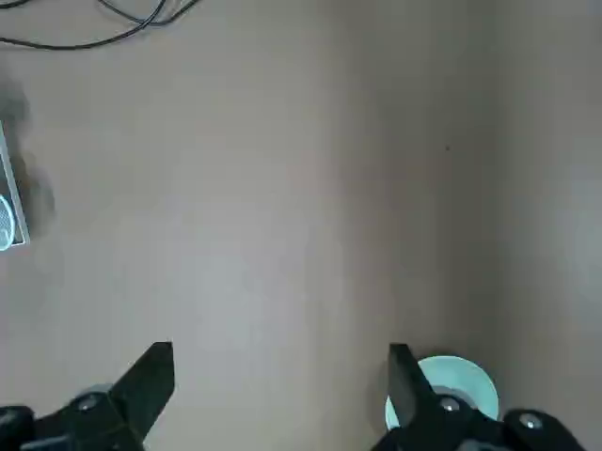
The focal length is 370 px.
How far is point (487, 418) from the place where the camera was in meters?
0.10

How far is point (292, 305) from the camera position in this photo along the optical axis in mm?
630

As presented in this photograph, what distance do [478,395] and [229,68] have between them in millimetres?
708

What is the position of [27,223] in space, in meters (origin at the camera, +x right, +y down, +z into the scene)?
(-0.463, -0.013, 0.609)

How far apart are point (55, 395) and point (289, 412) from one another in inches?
16.45

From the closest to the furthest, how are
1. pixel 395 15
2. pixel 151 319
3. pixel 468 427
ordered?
pixel 468 427 < pixel 395 15 < pixel 151 319

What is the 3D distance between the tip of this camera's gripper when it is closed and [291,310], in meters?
0.48

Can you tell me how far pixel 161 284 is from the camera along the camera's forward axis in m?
0.62

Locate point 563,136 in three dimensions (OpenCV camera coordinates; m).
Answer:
(0.436, -0.157, 0.603)

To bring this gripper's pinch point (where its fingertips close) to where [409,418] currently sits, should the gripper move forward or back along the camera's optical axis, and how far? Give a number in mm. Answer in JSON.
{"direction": "back", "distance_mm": 49}

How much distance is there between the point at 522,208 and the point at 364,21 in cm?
40.6

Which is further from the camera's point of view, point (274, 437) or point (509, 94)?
point (274, 437)

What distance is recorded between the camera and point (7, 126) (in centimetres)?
59.1

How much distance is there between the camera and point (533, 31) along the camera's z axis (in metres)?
0.58

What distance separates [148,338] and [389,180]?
49.7 cm

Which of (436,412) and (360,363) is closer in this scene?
(436,412)

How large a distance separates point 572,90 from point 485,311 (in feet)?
1.29

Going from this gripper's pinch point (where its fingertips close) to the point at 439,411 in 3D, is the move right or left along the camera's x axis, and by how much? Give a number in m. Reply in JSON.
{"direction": "right", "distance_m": 0.043}

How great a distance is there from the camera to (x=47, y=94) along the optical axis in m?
0.59

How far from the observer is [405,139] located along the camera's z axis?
0.60 m

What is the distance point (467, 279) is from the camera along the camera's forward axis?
0.63 metres

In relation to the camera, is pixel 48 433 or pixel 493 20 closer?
pixel 48 433

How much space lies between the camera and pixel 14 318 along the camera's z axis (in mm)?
627

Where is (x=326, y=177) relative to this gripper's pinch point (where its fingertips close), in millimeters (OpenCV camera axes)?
(48, -140, 450)

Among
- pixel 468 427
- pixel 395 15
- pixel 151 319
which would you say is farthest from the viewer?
pixel 151 319

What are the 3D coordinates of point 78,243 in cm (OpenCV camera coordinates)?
(-38.0, 2.2, 61.4)

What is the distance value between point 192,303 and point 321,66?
1.481ft
